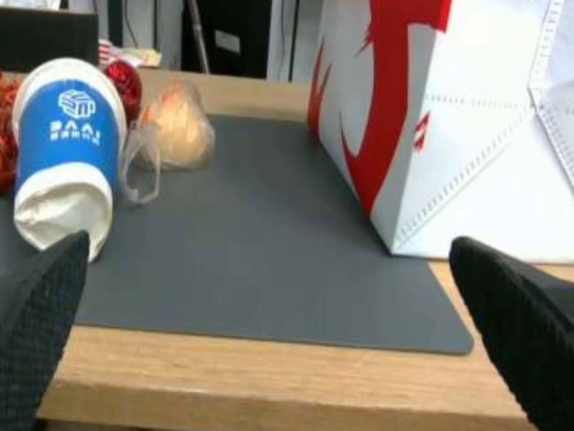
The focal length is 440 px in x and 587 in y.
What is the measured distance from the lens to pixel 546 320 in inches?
3.69

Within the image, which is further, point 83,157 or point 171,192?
point 171,192

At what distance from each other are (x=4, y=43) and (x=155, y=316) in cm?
61.5

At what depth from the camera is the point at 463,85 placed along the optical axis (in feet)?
1.053

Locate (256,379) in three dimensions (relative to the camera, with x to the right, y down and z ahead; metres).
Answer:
(-0.017, 0.065, 0.232)

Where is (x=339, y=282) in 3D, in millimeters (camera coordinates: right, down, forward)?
(36, 36, 316)

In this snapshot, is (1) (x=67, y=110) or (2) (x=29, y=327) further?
(1) (x=67, y=110)

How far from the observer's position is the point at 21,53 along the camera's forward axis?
2.226 ft

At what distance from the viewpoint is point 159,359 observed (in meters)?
0.233

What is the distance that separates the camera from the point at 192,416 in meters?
0.221

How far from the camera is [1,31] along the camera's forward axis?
66.1cm

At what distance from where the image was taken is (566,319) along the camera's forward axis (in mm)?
91

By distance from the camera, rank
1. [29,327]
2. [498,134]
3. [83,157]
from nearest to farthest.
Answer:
1. [29,327]
2. [83,157]
3. [498,134]

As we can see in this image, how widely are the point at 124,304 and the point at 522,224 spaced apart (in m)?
0.303

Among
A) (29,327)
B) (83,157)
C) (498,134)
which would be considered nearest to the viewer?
(29,327)

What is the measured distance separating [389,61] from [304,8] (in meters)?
2.509

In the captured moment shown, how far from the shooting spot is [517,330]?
0.102 m

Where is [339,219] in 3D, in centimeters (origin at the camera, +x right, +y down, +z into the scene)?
(4.5, 0.3, 39.7)

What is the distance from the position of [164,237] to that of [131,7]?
1.631m

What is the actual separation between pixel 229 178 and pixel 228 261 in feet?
0.429

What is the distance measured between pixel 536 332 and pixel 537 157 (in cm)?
29.5

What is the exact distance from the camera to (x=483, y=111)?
0.332 meters
